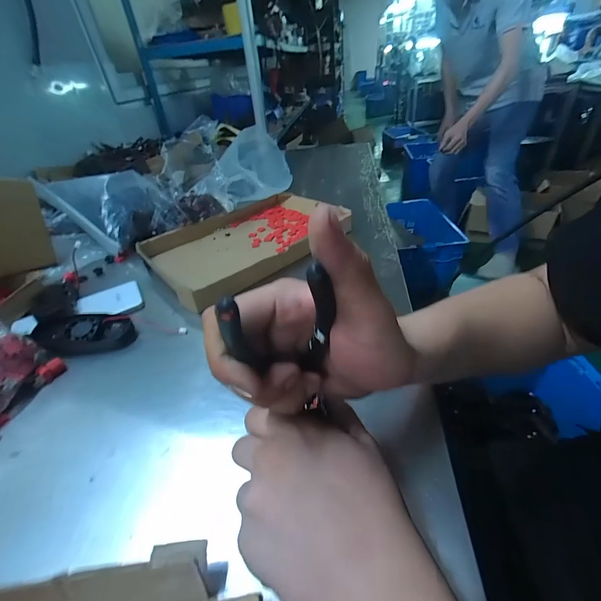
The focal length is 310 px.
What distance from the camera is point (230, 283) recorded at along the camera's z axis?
41.8 centimetres

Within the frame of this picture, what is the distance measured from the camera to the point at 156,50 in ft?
3.552

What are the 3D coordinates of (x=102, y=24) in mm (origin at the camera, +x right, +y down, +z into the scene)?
(-679, -948, 1055)

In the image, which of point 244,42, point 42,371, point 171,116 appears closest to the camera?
point 42,371

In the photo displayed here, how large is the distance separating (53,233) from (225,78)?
121.9 cm

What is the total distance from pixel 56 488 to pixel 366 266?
0.364m

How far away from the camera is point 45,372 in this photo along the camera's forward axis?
0.335 metres

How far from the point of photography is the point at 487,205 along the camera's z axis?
2.070 metres

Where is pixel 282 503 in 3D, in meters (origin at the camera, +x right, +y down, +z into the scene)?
(-0.009, 0.100, 0.151)

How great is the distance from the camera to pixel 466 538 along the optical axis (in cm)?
20.0

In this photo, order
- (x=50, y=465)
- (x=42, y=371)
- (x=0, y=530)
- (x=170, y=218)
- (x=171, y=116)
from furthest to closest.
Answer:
(x=171, y=116), (x=170, y=218), (x=42, y=371), (x=50, y=465), (x=0, y=530)

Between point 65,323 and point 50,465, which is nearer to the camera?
point 50,465

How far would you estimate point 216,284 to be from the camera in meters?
0.406

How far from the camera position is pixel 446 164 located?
2.124 meters

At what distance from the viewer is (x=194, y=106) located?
4.773 ft

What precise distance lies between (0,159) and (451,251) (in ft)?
7.182

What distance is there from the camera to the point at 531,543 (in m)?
0.402

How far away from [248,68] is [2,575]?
147.8cm

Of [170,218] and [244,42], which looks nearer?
[170,218]

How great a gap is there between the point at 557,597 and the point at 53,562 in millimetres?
522

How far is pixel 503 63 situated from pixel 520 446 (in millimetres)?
1368

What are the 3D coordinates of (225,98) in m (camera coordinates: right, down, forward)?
(-0.364, -0.985, 1.498)
